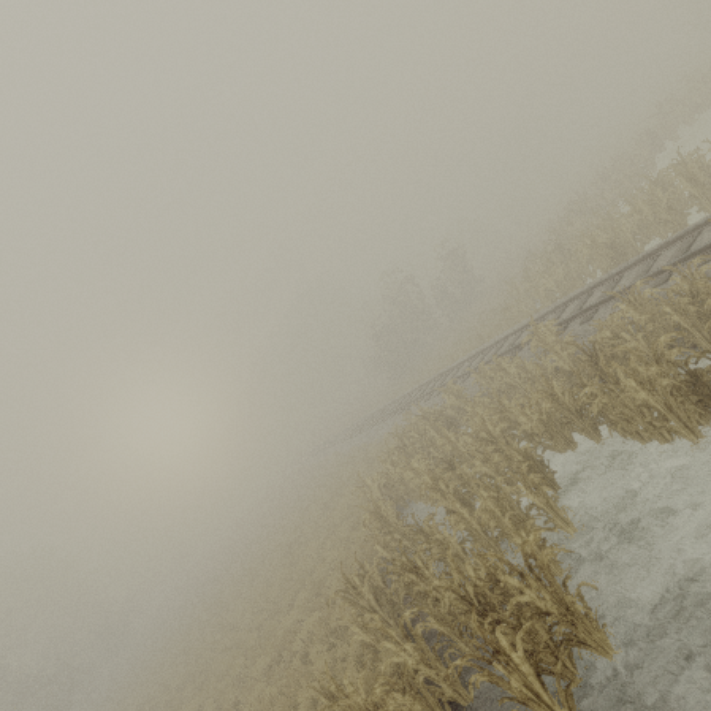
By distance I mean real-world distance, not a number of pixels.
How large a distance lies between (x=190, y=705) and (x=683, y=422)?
18.0m

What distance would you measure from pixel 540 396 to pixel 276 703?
30.6 ft

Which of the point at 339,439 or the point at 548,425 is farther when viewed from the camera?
the point at 339,439

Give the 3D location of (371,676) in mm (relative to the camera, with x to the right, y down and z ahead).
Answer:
(286, 5871, 8729)

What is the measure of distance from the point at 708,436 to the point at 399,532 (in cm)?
671

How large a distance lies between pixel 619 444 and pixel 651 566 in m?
3.45

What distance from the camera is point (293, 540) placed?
81.6 ft

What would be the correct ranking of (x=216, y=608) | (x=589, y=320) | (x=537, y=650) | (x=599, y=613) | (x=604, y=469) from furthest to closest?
(x=216, y=608) → (x=589, y=320) → (x=604, y=469) → (x=599, y=613) → (x=537, y=650)

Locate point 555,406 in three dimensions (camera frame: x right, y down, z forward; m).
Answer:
(3.99, 1.06, 10.17)

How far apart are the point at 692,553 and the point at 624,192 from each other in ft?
74.6

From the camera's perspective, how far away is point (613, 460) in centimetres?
959

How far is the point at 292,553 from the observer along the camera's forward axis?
21996 mm

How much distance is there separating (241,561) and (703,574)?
33.8 meters

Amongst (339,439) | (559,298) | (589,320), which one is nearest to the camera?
(589,320)

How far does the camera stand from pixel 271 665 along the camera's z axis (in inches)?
575

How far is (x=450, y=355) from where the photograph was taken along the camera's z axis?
30278mm

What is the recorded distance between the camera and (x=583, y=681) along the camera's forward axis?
240 inches

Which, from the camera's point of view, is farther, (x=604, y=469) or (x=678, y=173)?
(x=678, y=173)

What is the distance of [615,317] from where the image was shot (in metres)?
11.2

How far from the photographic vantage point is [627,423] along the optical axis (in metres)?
8.61

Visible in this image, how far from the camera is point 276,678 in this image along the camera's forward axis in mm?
13029

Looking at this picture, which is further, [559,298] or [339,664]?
[559,298]
